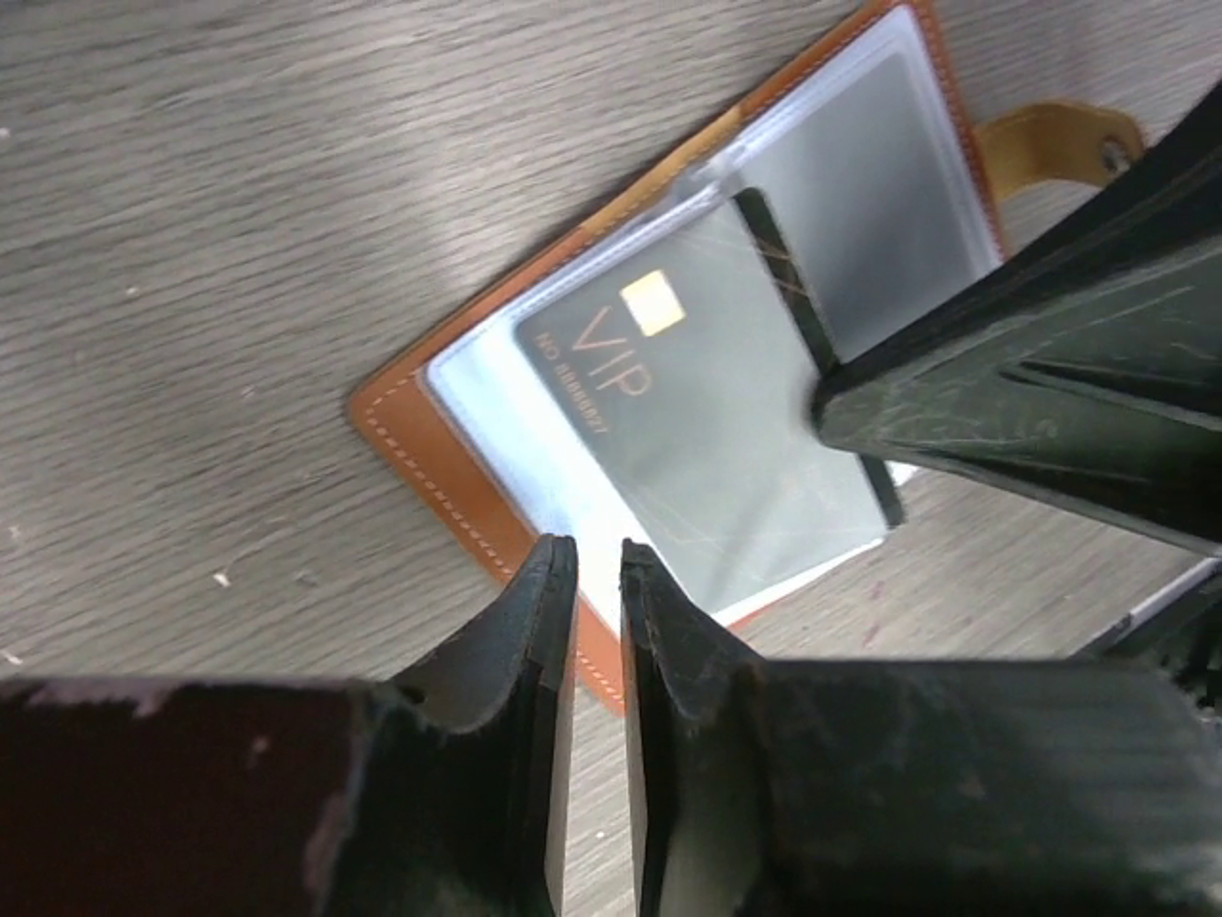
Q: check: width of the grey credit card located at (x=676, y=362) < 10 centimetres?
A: yes
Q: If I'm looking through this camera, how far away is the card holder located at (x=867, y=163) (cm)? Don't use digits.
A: seventeen centimetres
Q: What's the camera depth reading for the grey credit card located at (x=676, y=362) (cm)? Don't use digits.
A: sixteen centimetres
